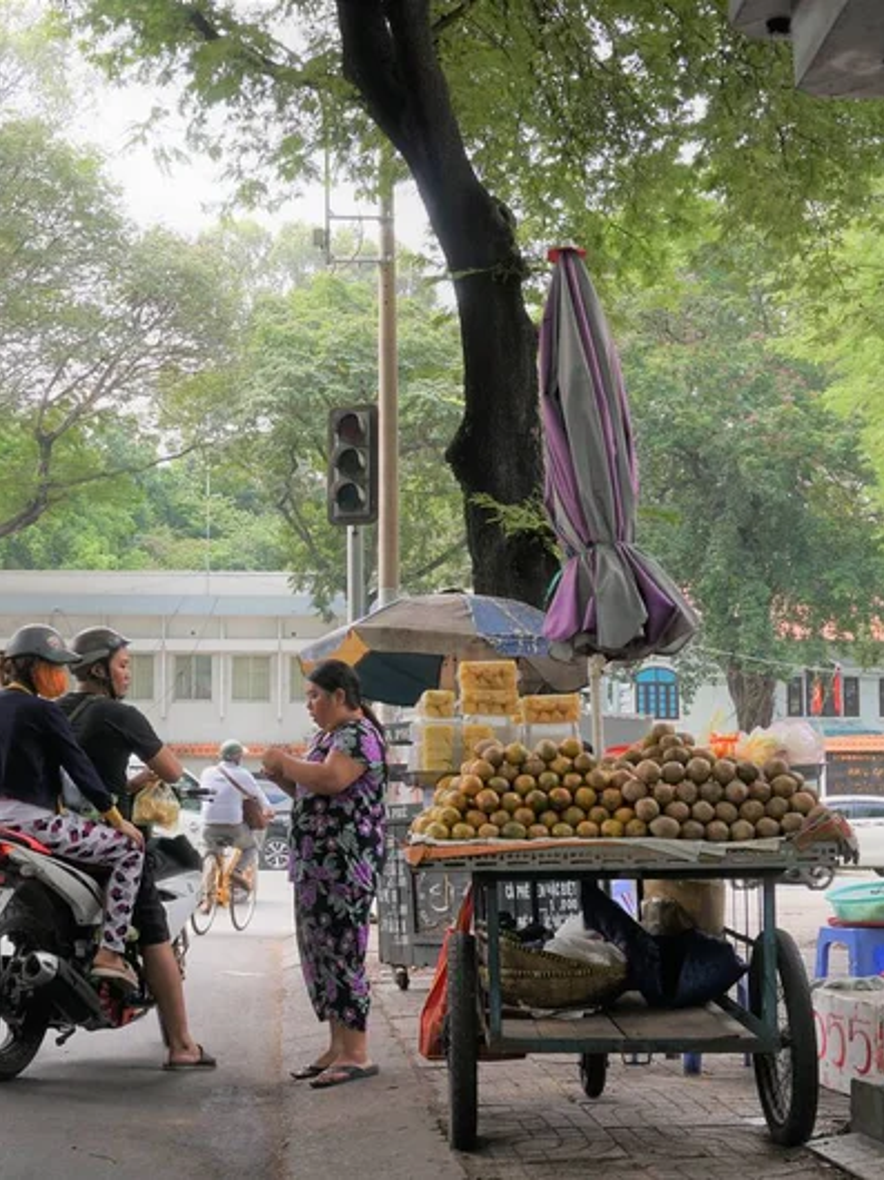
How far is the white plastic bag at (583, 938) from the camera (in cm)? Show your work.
Edge pixels: (568, 917), (623, 966)
Physical span: about 26.8 cm
Span in pixels = sqrt((623 - 568)^2 + (966 - 917)^2) = 74 px
Focal length: about 1840 px
Depth = focal length * physical span / span in pixels = 1840 * 26.8 / 74 = 666.4 cm
